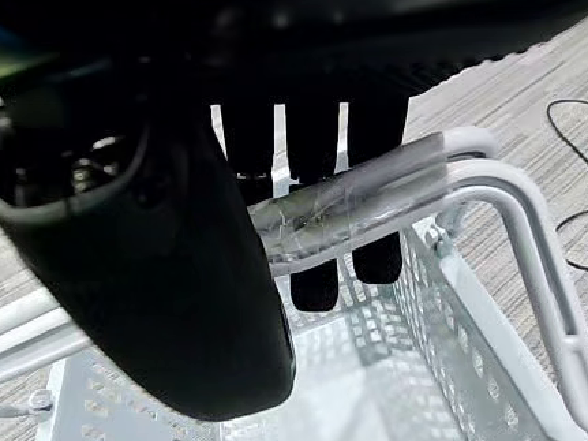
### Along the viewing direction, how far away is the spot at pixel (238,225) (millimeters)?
63mm

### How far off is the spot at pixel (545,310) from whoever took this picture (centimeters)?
13.6cm

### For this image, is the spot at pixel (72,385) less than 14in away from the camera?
yes

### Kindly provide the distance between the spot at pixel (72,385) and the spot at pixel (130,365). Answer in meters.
0.223m

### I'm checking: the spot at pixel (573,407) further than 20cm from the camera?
no

